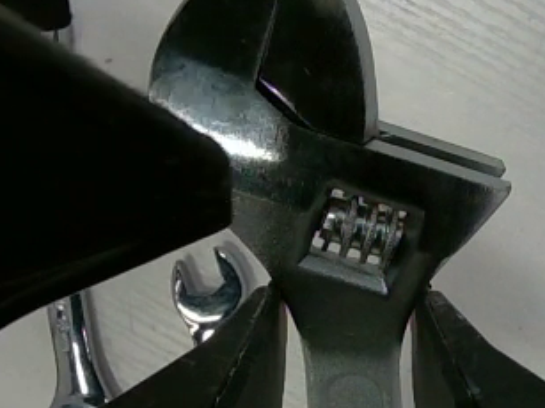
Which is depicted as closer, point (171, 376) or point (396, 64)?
point (171, 376)

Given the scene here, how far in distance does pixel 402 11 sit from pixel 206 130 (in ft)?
0.36

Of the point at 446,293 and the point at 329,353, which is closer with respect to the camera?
the point at 329,353

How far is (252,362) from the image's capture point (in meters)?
0.10

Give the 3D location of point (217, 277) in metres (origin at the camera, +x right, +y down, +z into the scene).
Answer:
(-0.017, 0.024, 0.230)

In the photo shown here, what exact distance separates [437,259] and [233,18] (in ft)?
0.18

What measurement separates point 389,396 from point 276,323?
0.04 metres

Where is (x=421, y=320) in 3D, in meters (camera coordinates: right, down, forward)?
(0.027, 0.021, 0.126)

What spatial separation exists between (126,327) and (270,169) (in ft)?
0.45

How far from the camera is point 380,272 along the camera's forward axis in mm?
132

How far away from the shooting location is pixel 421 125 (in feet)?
0.69

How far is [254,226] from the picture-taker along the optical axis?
0.429 ft

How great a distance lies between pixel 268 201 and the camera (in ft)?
0.42

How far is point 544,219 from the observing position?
0.20 m

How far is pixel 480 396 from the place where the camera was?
0.273 feet

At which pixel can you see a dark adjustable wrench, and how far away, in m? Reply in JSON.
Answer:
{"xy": [350, 229], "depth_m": 0.128}

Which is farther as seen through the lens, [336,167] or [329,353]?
[329,353]

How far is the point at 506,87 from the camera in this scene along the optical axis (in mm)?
201
